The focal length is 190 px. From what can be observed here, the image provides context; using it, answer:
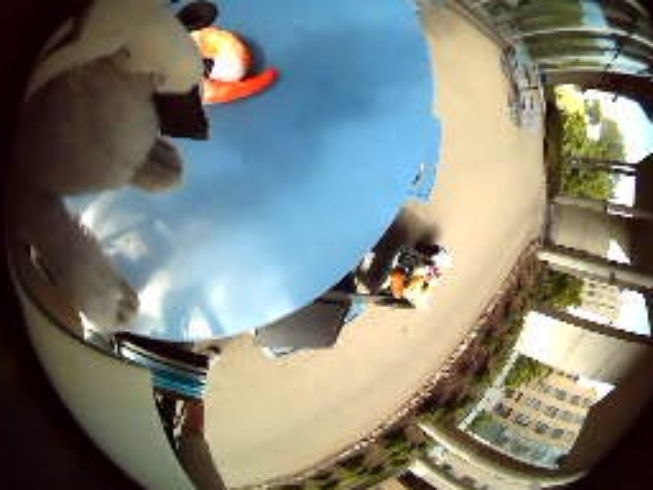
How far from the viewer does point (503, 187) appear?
2.260 m

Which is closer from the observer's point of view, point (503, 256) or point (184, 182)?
point (184, 182)

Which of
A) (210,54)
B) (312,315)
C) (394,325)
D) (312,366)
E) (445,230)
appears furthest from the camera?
(394,325)

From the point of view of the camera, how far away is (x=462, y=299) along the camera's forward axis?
2.555 m

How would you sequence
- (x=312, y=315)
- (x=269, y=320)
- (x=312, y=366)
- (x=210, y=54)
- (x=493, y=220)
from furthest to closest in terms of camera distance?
1. (x=493, y=220)
2. (x=312, y=366)
3. (x=312, y=315)
4. (x=269, y=320)
5. (x=210, y=54)

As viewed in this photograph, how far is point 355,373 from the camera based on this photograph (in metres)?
1.893

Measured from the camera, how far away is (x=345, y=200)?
333 millimetres

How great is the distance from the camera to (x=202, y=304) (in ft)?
0.959

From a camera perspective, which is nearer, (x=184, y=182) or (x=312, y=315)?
(x=184, y=182)

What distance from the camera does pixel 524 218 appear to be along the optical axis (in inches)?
125.32

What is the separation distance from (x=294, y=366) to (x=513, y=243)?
16.243 feet

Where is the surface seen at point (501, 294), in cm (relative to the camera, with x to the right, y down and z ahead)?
(422.5, 151.4, 362.7)

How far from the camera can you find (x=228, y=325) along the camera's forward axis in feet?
1.058

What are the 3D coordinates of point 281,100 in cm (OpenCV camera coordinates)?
(-7.4, -20.7, 23.1)

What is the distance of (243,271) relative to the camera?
11.92 inches

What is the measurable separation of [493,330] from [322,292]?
220.87 inches

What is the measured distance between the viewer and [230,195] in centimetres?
25.6

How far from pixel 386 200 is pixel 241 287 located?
312 mm

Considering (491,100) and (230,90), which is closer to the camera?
(230,90)

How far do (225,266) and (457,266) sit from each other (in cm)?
256.3

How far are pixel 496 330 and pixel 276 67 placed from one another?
234.79 inches

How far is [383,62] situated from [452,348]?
179.98 inches

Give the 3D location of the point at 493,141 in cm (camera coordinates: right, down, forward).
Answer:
(235.9, -134.7, 180.7)
